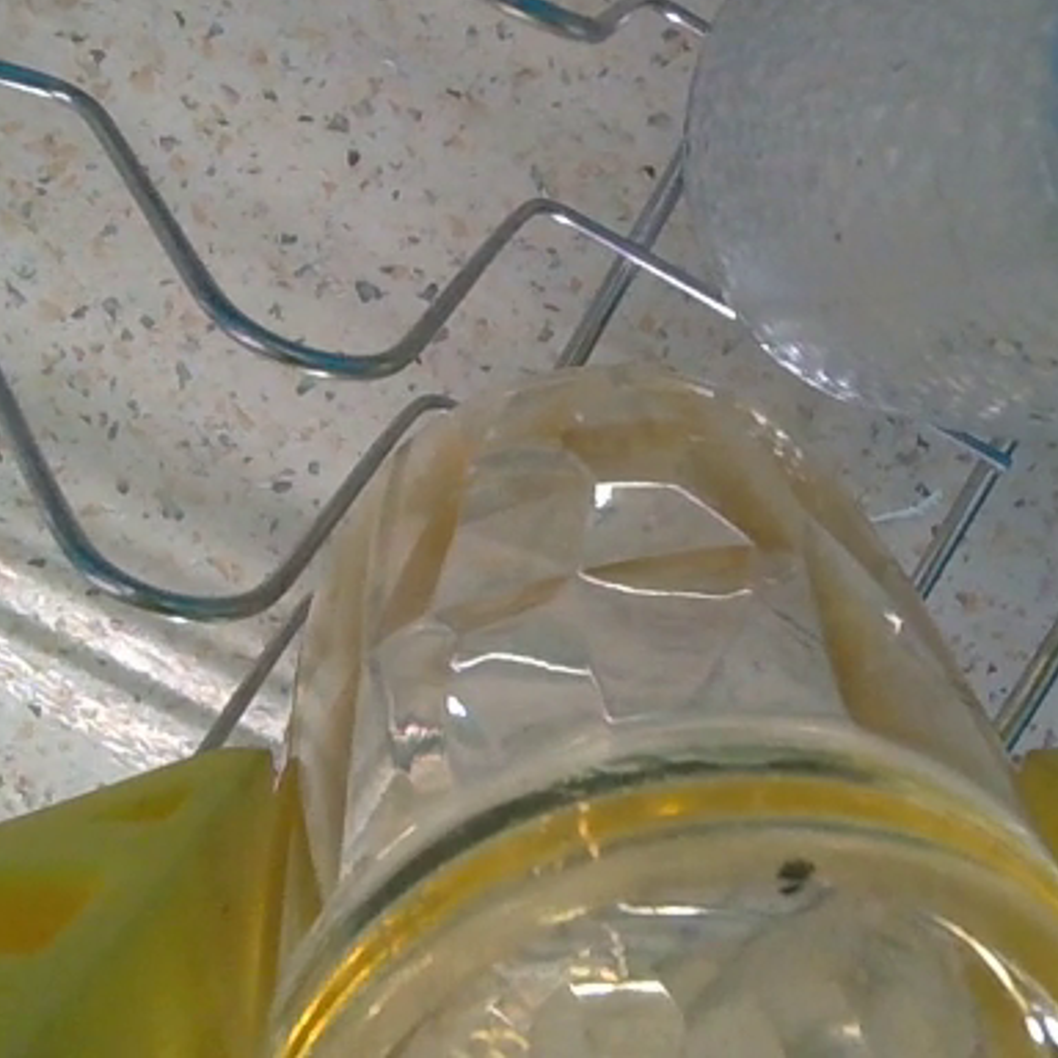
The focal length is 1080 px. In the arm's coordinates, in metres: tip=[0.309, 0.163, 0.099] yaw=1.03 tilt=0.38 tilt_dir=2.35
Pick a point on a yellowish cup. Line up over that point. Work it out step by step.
Yellowish cup: at (637, 615)
Spot straight below the gripper: (653, 808)
Error right in the image ≈ -0.003 m
Error up in the image ≈ 0.022 m
Image right, in the arm's axes = (cos(yaw), sin(yaw)) = (cos(1.03), sin(1.03)) = (0.515, 0.857)
Image up, in the arm's axes = (-sin(yaw), cos(yaw)) = (-0.857, 0.515)
Move = error right × image right + error up × image up = -0.003 × (0.515, 0.857) + 0.022 × (-0.857, 0.515) = (-0.020, 0.009) m
Target = tip + move = (0.309, 0.163) + (-0.020, 0.009) = (0.289, 0.172) m
Length of the move = √((-0.020)² + 0.009²) = 0.022 m
Lined up before moving (within 0.02 m)? 0.022 ≥ 0.02, so no
